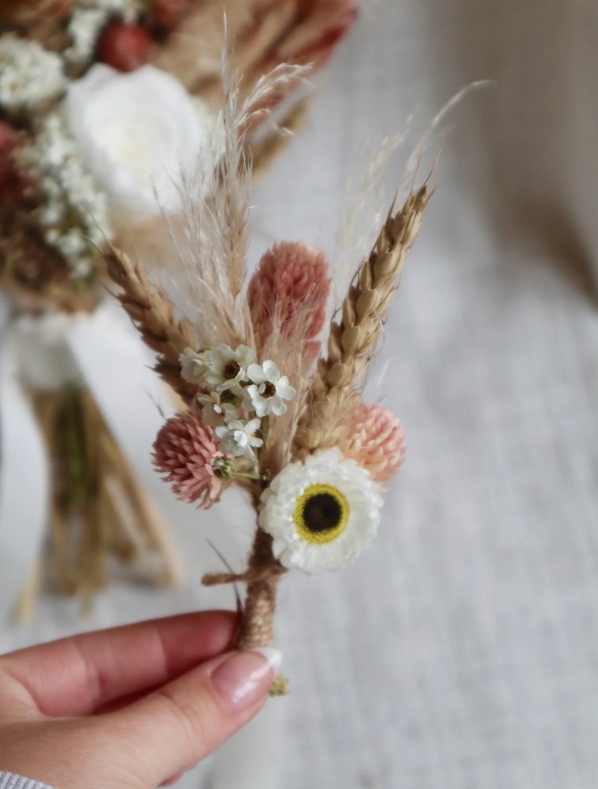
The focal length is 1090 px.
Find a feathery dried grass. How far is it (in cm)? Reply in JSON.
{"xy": [223, 221], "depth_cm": 22.5}
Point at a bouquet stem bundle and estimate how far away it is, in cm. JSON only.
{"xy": [93, 502], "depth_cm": 41.9}
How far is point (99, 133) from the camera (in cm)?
31.4
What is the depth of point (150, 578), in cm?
42.7
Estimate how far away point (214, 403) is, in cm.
22.1
